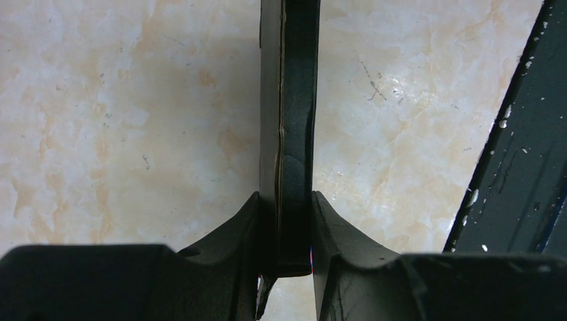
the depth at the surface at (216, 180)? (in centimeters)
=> 20.8 cm
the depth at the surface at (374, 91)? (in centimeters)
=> 20.8 cm
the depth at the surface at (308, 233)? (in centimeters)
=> 13.2 cm
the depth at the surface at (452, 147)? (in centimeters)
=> 21.3 cm
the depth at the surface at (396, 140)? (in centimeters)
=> 21.1 cm
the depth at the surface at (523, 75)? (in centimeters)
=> 20.9 cm
